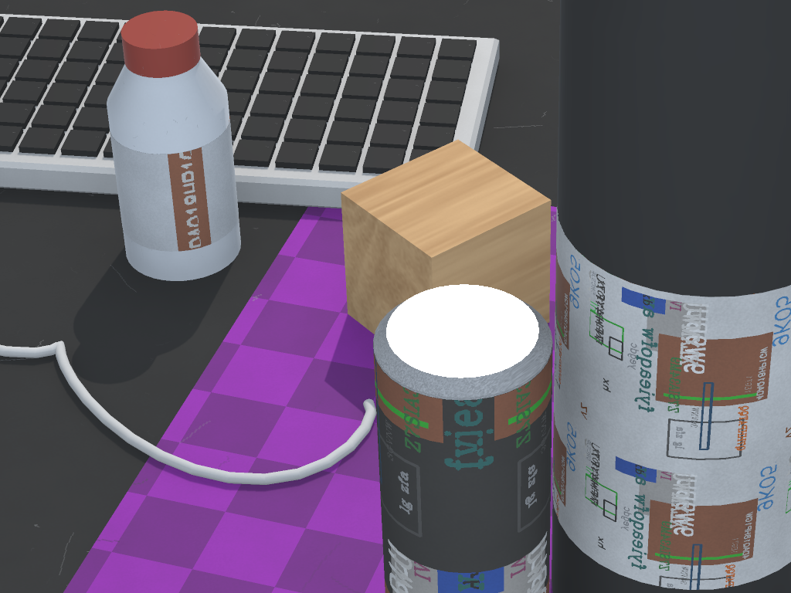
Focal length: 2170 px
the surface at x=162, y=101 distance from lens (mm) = 847
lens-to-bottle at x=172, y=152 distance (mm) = 854
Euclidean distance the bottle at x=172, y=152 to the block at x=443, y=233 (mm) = 119
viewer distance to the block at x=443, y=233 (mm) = 810
